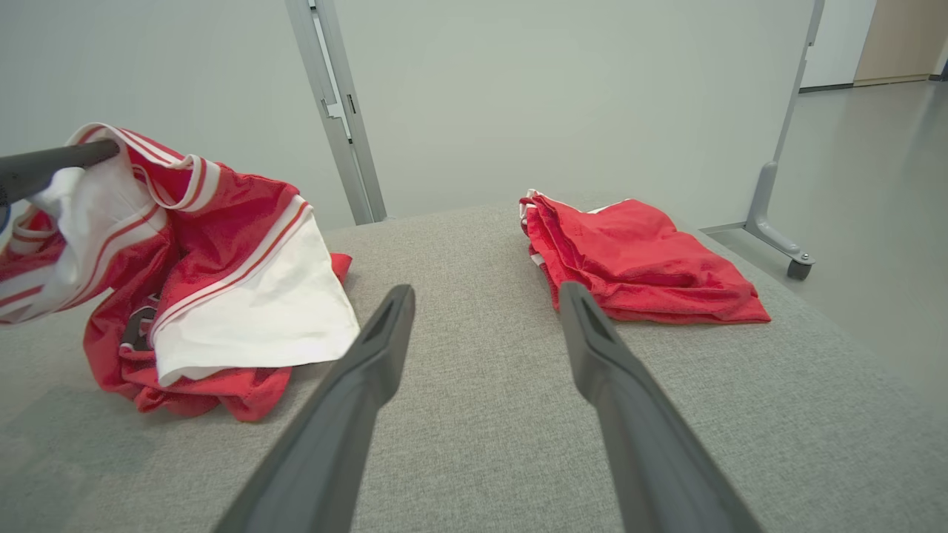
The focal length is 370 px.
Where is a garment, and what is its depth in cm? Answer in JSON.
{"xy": [172, 230], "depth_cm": 27.5}
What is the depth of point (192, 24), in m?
0.60
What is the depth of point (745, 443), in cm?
19.9
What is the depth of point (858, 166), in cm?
138.6
